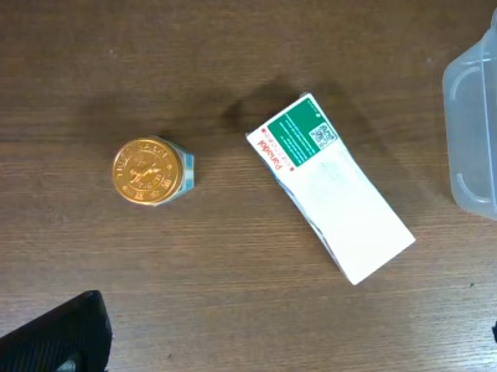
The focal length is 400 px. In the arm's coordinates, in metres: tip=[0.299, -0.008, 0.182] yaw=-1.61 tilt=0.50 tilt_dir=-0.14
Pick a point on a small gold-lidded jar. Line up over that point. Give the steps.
Small gold-lidded jar: pixel (153, 165)
Spot straight below the gripper: (290, 225)
Gap right in the picture ≈ -0.082 m
Gap up in the picture ≈ 0.039 m
Picture right, in the arm's axes = (cos(yaw), sin(yaw)) = (cos(-1.61), sin(-1.61)) = (-0.039, -0.999)
Picture up, in the arm's axes = (-sin(yaw), cos(yaw)) = (0.999, -0.039)
Move = gap right × picture right + gap up × picture up = -0.082 × (-0.039, -0.999) + 0.039 × (0.999, -0.039) = (0.042, 0.080) m
Goal = tip + move = (0.299, -0.008) + (0.042, 0.080) = (0.341, 0.072) m
Length of the move = √(0.042² + 0.080²) = 0.090 m
Already lined up (within 0.02 m)? 0.090 ≥ 0.02, so no
